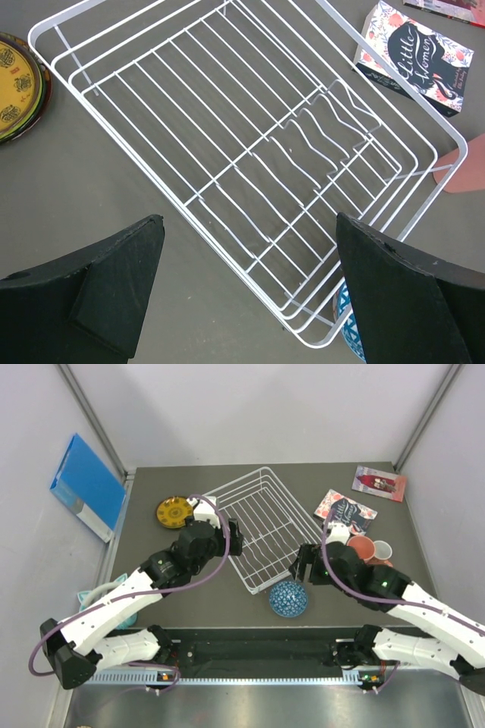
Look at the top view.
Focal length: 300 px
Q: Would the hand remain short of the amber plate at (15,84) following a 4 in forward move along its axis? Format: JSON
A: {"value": true}
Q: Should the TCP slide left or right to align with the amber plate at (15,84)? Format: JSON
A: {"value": "left"}
